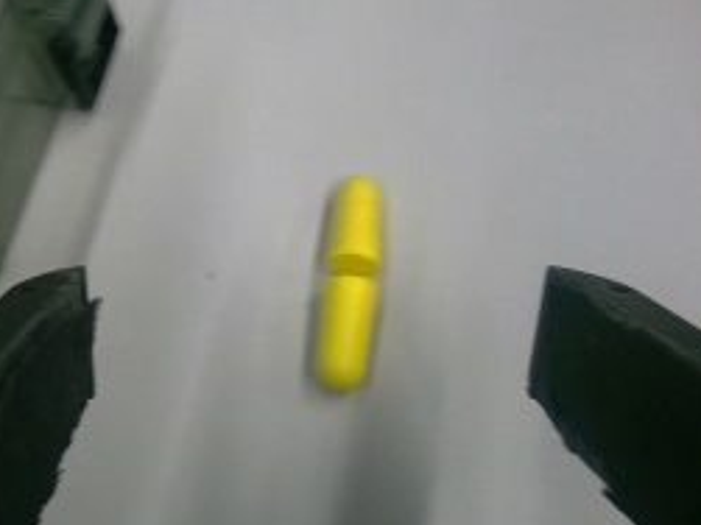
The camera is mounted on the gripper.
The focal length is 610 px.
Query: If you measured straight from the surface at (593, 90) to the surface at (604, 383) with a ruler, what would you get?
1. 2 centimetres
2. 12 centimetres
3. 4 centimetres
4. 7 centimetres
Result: 2.
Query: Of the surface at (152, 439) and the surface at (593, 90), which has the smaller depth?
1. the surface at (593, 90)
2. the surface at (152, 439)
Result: 2.
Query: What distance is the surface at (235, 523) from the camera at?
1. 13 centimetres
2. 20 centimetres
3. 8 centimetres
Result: 1.
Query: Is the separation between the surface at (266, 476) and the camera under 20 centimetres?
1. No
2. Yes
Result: 2.
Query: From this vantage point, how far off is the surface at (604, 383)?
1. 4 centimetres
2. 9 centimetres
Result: 2.
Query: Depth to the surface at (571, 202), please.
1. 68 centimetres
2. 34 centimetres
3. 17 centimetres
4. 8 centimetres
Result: 3.
